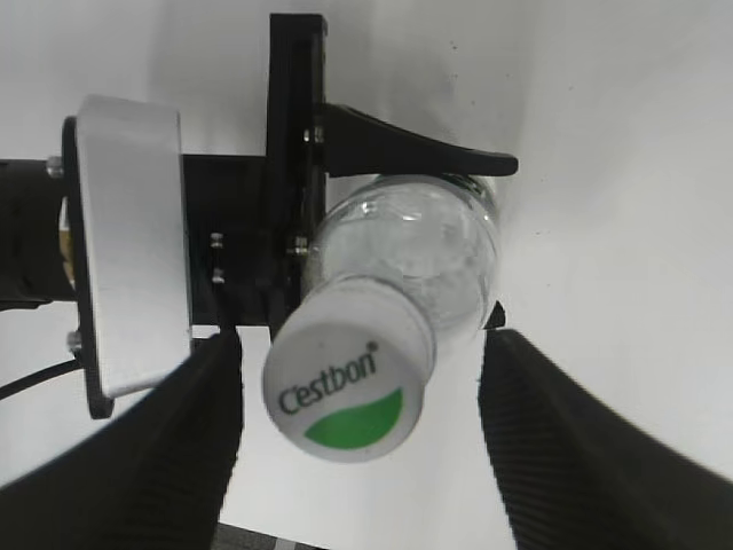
estimated 3D distance, the cap near <349, 376> to pixel <612, 369> (millimetres) ... 221
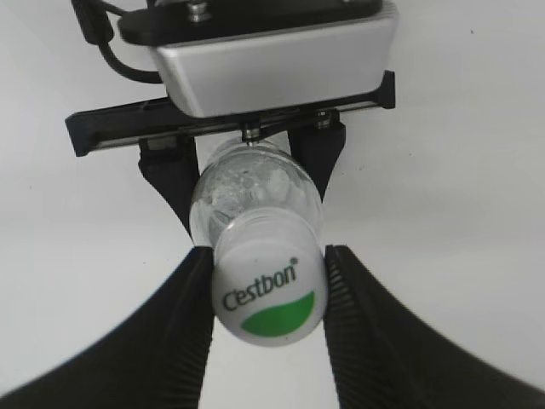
estimated 3D distance, the white cap near <270, 290> to pixel <94, 358> (millimetres) ... 41
